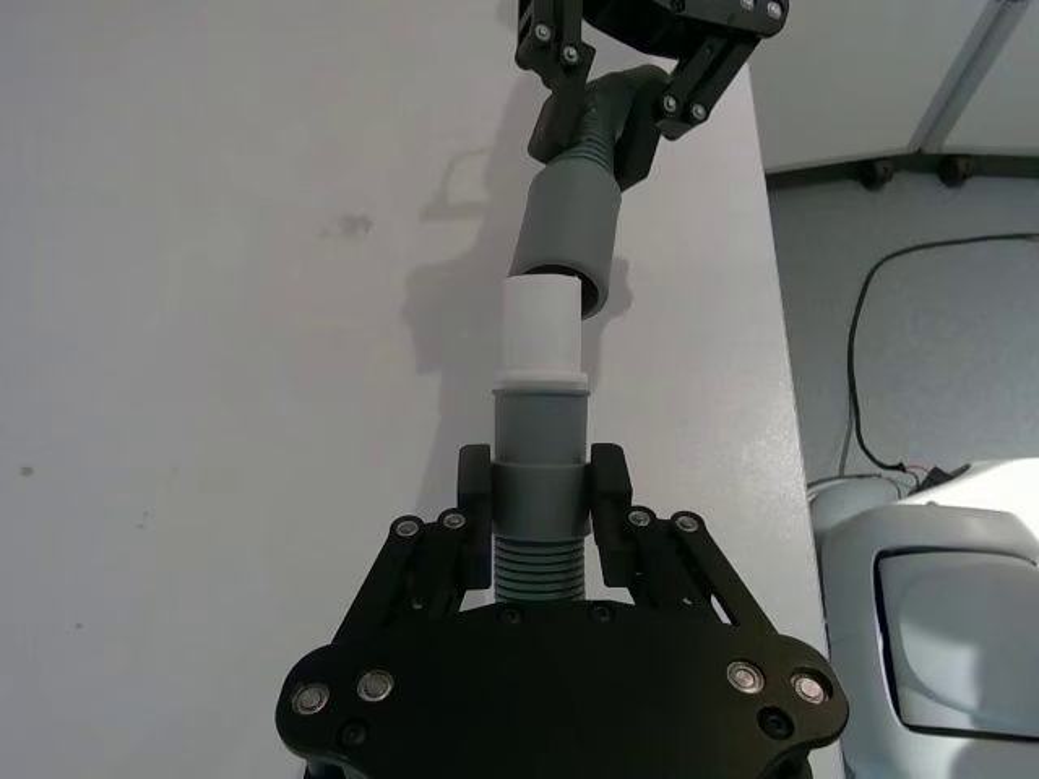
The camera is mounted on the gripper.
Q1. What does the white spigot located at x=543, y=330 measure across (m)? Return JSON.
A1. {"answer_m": 0.021}

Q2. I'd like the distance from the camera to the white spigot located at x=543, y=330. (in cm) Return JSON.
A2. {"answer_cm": 17.2}

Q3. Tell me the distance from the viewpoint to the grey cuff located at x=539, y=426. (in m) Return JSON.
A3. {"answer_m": 0.169}

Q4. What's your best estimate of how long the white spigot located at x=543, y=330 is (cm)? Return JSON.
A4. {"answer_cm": 3.1}

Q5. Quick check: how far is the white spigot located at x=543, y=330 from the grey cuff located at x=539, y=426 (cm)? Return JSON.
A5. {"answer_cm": 2.6}

